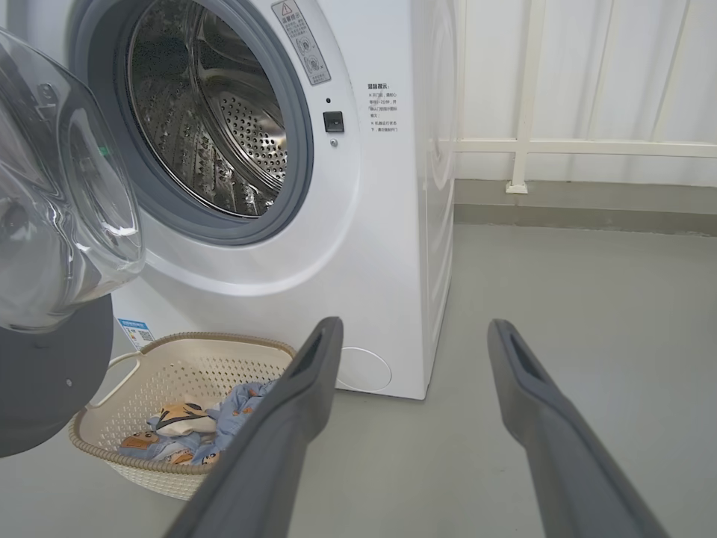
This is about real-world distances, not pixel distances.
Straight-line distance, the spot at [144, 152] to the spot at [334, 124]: 31.7cm.
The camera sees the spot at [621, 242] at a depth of 95.7cm.
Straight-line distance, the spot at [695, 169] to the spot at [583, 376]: 91.9cm.
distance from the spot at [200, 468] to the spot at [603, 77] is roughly 121.8cm
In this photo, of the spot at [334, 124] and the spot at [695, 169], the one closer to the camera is the spot at [334, 124].
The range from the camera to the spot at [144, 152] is 55.5cm.
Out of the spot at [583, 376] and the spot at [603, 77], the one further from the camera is the spot at [603, 77].
